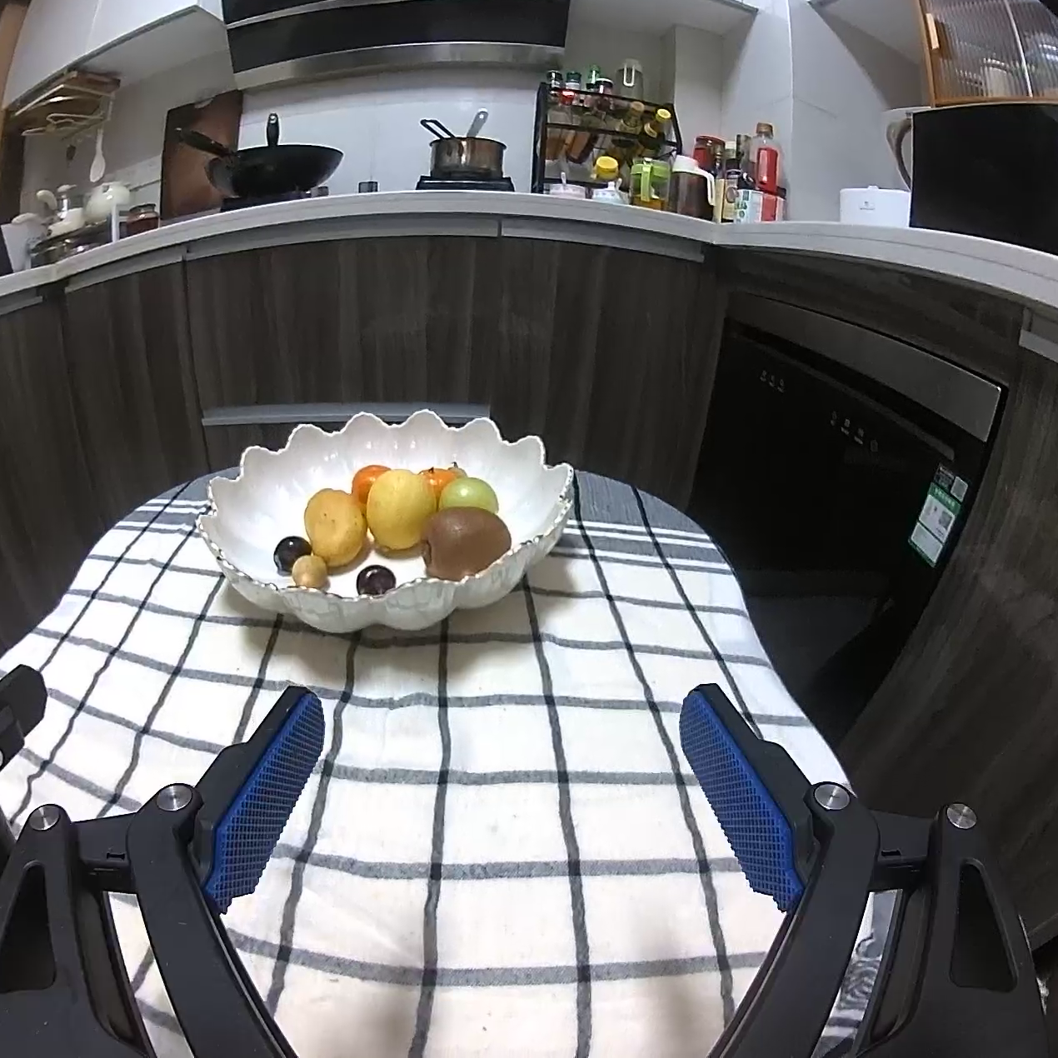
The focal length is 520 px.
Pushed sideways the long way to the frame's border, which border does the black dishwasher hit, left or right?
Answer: left
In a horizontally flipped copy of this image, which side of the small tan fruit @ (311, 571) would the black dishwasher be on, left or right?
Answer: left
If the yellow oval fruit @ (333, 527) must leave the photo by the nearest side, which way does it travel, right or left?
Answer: left
